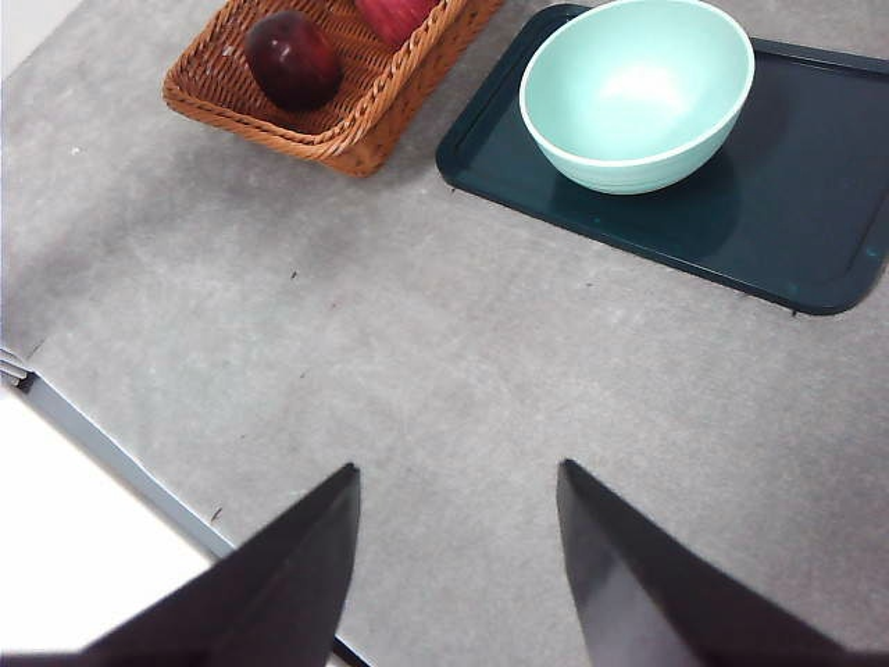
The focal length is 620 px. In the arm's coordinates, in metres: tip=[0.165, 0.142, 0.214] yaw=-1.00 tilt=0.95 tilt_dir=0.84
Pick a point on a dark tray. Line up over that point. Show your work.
Dark tray: pixel (779, 221)
Spot straight below the gripper: (601, 606)
Gap right in the image ≈ 0.115 m
Gap up in the image ≈ 0.183 m
Image right, in the arm's axes = (cos(yaw), sin(yaw)) = (cos(-1.00), sin(-1.00)) = (0.540, -0.841)
Image up, in the arm's axes = (-sin(yaw), cos(yaw)) = (0.841, 0.540)
Move = gap right × image right + gap up × image up = 0.115 × (0.540, -0.841) + 0.183 × (0.841, 0.540) = (0.216, 0.002) m
Target = tip + move = (0.165, 0.142) + (0.216, 0.002) = (0.381, 0.144) m
Distance to move = √(0.216² + 0.002²) = 0.216 m
Lined up to begin with (within 0.02 m)? 0.216 ≥ 0.02, so no
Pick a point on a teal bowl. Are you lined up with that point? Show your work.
Teal bowl: pixel (634, 91)
Spot straight below the gripper: (601, 606)
Gap right in the image ≈ 0.056 m
Gap up in the image ≈ 0.289 m
Image right, in the arm's axes = (cos(yaw), sin(yaw)) = (cos(-1.00), sin(-1.00)) = (0.540, -0.841)
Image up, in the arm's axes = (-sin(yaw), cos(yaw)) = (0.841, 0.540)
Move = gap right × image right + gap up × image up = 0.056 × (0.540, -0.841) + 0.289 × (0.841, 0.540) = (0.273, 0.109) m
Target = tip + move = (0.165, 0.142) + (0.273, 0.109) = (0.438, 0.251) m
Distance to move = √(0.273² + 0.109²) = 0.294 m
Lined up (within 0.02 m)? 0.294 ≥ 0.02, so no
